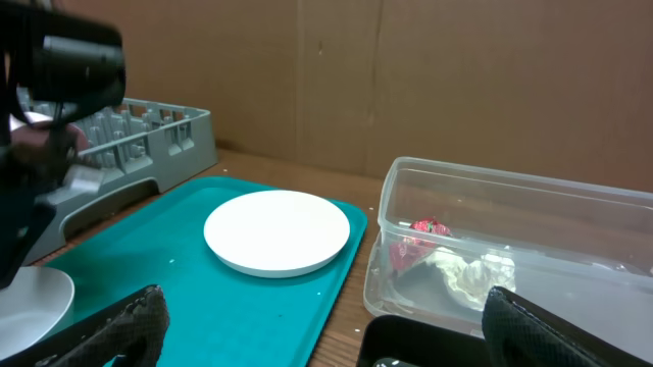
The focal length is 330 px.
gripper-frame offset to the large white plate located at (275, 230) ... 2.6 inches left, 6.8 inches down, 12.0 inches forward
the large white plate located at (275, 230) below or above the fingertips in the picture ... above
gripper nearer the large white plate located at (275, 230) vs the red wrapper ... the red wrapper
